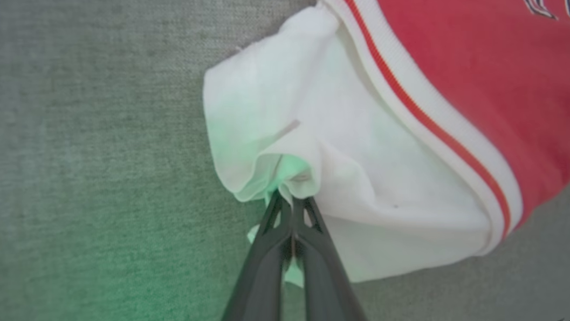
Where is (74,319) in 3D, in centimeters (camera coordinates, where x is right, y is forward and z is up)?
(-7.2, 9.2, -5.5)

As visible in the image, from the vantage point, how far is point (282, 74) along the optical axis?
92 millimetres

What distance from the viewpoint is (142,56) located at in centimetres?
8.7

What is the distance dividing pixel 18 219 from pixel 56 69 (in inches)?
1.98

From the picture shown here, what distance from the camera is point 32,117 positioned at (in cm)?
8.3

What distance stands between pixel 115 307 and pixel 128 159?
0.172ft

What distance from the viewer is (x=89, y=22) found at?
84mm

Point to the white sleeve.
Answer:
(298, 140)

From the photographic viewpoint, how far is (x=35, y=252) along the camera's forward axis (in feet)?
0.286

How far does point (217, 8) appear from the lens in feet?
0.296

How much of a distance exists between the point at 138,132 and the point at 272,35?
5.7cm

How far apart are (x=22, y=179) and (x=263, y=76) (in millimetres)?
85

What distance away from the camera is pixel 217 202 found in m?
0.096

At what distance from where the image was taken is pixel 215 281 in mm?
99

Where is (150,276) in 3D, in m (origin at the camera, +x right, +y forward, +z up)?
(-0.047, 0.095, -0.041)
